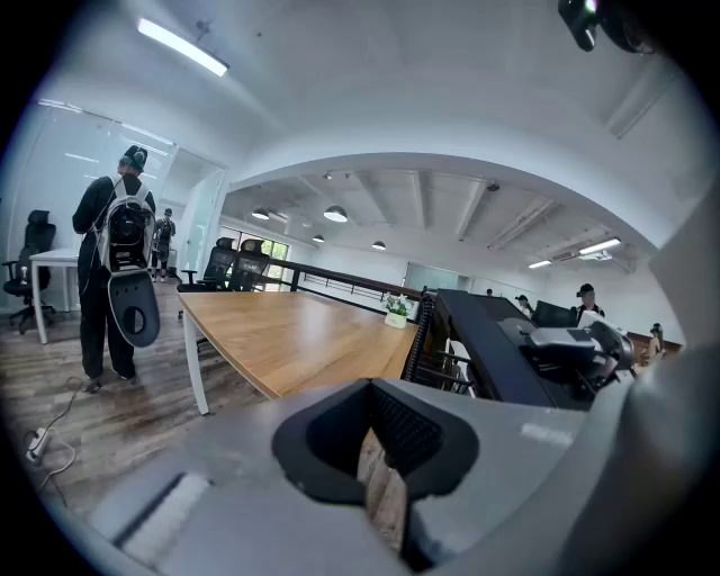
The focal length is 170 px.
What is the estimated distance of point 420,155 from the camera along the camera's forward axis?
119.5 centimetres

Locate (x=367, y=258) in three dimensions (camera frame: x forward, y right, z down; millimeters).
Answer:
(5287, 214, -1025)

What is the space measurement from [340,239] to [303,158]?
367.7cm

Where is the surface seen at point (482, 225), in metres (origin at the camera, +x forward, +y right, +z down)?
(3.916, 3.341, -1.793)

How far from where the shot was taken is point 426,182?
3.349 m

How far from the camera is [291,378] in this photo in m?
0.353

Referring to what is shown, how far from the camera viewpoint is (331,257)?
5470 mm

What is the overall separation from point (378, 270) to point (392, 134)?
4.052m

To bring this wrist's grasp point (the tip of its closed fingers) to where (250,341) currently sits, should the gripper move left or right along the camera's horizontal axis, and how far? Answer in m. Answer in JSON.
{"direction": "left", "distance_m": 0.343}

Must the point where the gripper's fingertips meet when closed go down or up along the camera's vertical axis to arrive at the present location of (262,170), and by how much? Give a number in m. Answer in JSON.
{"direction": "up", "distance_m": 1.855}

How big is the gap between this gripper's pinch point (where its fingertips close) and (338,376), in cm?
35.0

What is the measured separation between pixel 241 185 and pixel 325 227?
3.096 metres

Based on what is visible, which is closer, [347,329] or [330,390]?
[330,390]

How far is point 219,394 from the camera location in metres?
0.957

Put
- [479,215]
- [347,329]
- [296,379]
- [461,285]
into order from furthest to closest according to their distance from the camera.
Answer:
1. [461,285]
2. [479,215]
3. [347,329]
4. [296,379]

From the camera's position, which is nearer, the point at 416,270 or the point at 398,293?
the point at 398,293

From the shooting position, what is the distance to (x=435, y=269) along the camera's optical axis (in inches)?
198.84

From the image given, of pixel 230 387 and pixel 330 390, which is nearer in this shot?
pixel 330 390

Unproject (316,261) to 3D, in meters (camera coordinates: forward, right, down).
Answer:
(5.508, -1.463, -0.969)

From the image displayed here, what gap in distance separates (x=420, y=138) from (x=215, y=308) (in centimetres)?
192.2

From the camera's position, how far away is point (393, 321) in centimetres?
97.2

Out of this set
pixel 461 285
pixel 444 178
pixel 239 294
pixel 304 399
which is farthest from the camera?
pixel 461 285

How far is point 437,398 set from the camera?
0.234ft

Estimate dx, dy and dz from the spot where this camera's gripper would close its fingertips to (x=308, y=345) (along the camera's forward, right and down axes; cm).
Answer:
(42.5, -18.0, 13.1)

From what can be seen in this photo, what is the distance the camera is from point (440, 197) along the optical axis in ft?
11.903

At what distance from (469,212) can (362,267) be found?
337.1 cm

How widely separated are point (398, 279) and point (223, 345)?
16.348 ft
